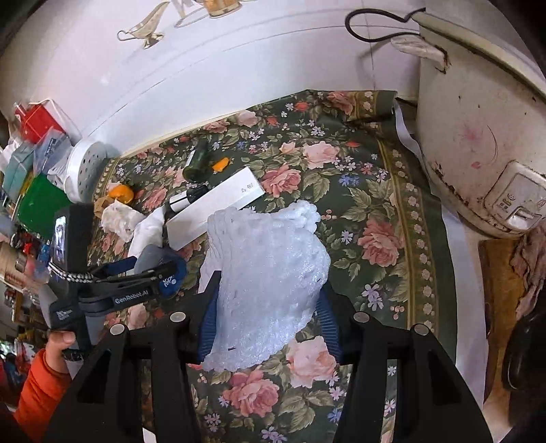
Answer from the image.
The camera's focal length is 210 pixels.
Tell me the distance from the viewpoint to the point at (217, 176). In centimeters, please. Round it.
It's about 33 centimeters away.
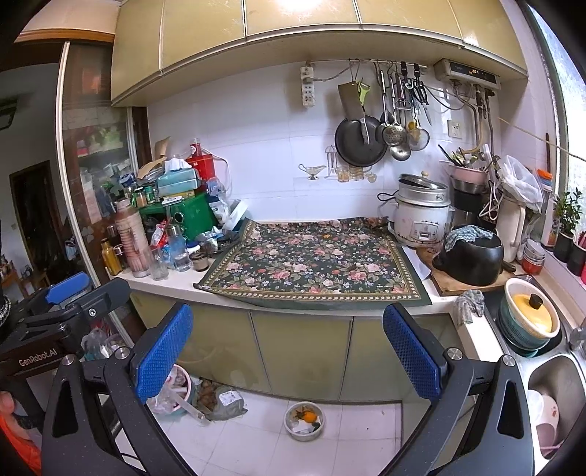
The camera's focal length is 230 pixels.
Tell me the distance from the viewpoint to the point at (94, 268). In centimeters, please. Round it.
It's about 80 centimeters away.
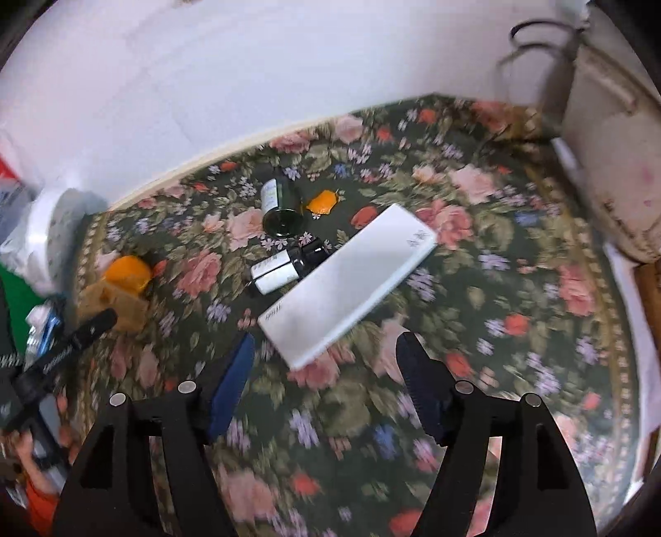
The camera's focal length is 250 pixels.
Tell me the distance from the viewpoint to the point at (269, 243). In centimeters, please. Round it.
It's about 25 centimeters away.
